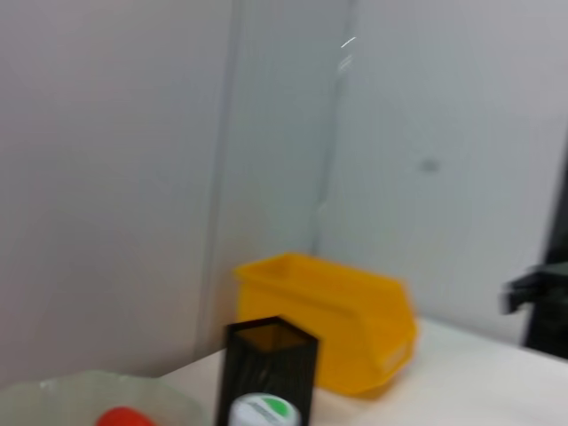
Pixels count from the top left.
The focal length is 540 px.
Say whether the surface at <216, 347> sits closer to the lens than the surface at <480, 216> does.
yes
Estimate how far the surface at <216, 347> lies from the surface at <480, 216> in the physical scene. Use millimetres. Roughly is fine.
Taking depth into account, the surface at <480, 216> and the surface at <216, 347> are 493 mm apart.
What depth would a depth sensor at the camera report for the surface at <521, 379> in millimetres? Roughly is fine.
The z-distance from the camera to the surface at <521, 379> is 762 mm.
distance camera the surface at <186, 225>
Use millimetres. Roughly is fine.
Measured from the camera, the surface at <186, 225> is 666 mm away.
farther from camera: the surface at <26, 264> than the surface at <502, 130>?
no
